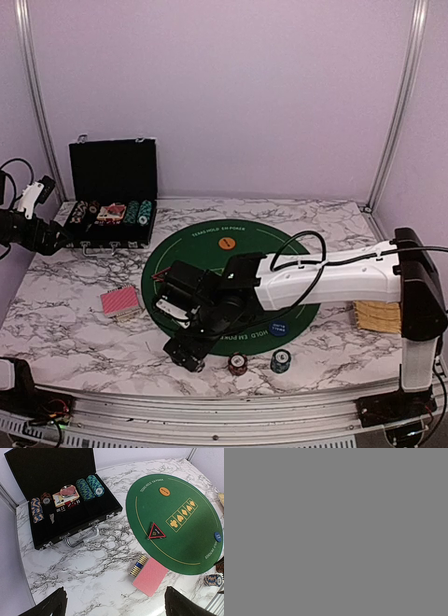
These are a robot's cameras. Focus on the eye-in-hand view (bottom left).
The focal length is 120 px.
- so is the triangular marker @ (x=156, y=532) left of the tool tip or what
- No
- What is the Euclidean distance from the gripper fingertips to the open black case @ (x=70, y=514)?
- 0.325 m
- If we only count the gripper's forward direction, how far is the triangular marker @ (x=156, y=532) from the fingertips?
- 0.268 m
